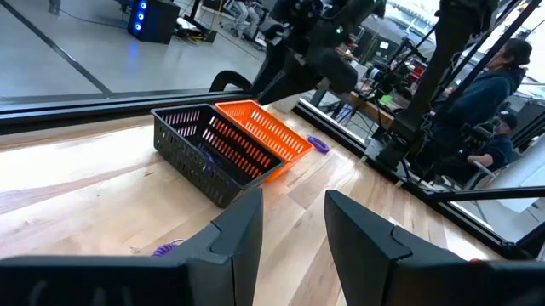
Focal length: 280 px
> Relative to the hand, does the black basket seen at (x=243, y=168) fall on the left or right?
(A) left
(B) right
A
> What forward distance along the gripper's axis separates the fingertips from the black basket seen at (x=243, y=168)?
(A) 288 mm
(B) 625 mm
A
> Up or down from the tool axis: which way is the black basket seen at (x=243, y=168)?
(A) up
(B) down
B
